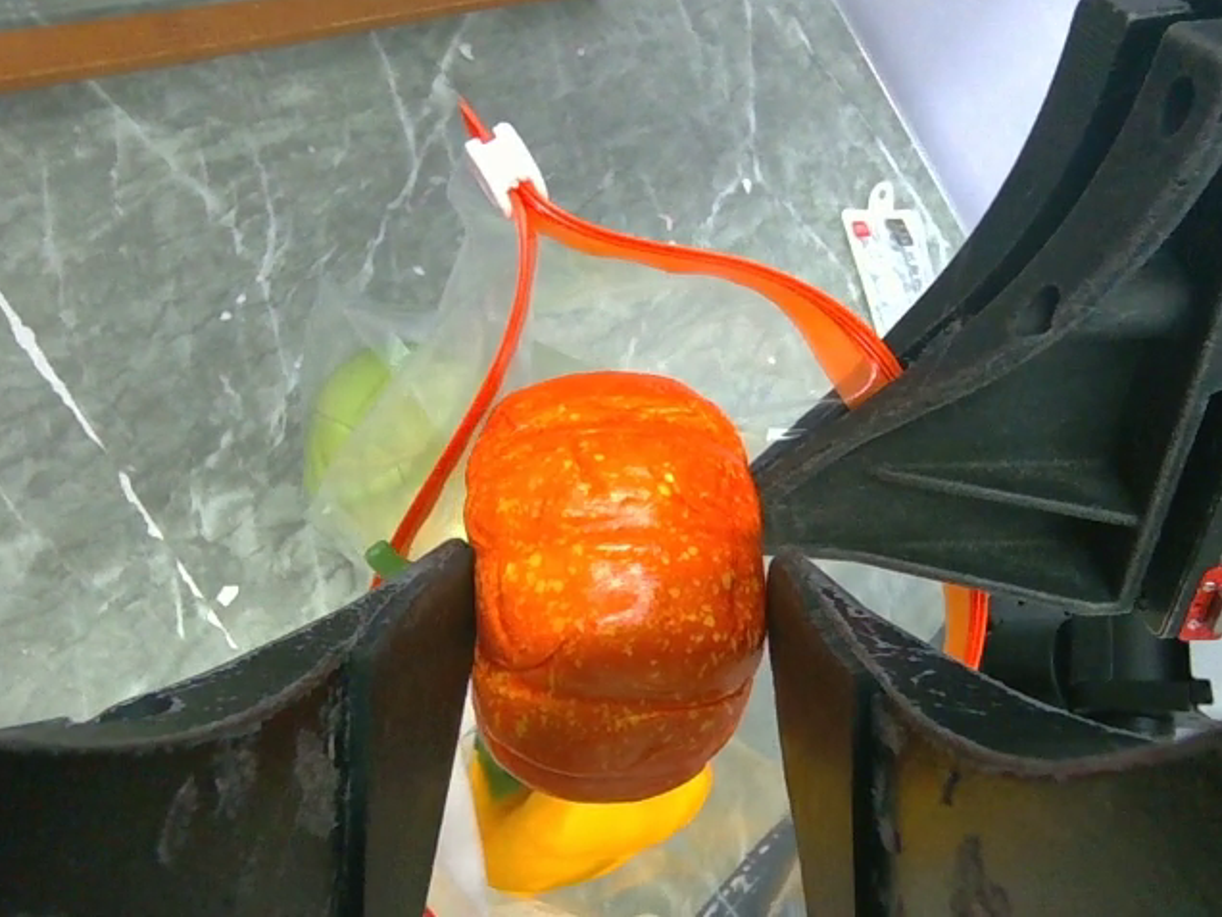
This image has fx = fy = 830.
Okay, and how long is the orange pumpkin-like food at column 608, row 485? Tell me briefly.
Answer: About 0.071 m, I think.
Does the orange pumpkin-like food at column 608, row 485 measure wider than 0.09 m across? (Y/N)
Answer: N
From the camera, how far is the orange pumpkin-like food at column 608, row 485? Tell me briefly.
Answer: 0.128 m, roughly.
